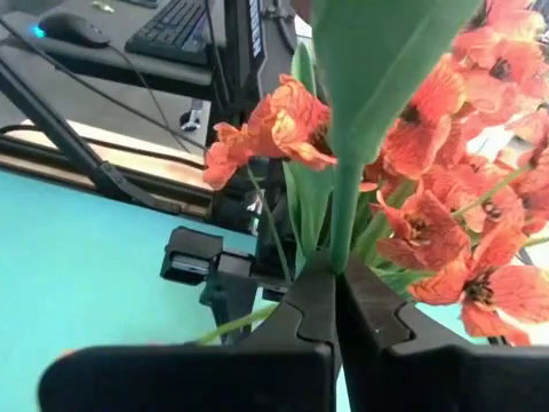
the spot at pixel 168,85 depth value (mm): 741
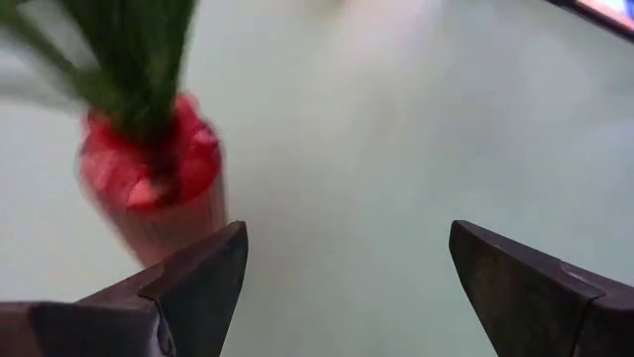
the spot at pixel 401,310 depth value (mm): 229
